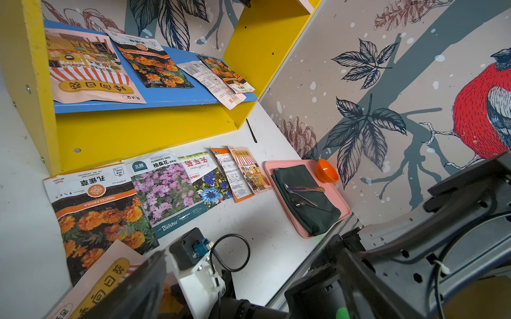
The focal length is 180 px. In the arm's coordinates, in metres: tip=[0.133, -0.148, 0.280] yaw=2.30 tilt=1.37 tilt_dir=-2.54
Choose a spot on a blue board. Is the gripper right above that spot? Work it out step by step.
Blue board: pixel (171, 95)
Where the gripper would land: below the image
Error right in the image ~ -0.114 m
Error up in the image ~ 0.307 m
Image right, in the arm's axes = (cos(yaw), sin(yaw)) = (cos(2.30), sin(2.30)) = (-0.666, 0.746)
Image up, in the arm's axes = (-sin(yaw), cos(yaw)) = (-0.746, -0.666)
Move = error right * image right + error up * image up = -0.114 * (-0.666, 0.746) + 0.307 * (-0.746, -0.666) = (-0.153, -0.290) m
Goal = tip + move = (0.133, -0.148) + (-0.153, -0.290) = (-0.020, -0.438) m
Length of the move = sqrt((-0.153)**2 + (-0.290)**2) = 0.328 m
Lined up (within 0.02 m)? 0.328 >= 0.02, so no
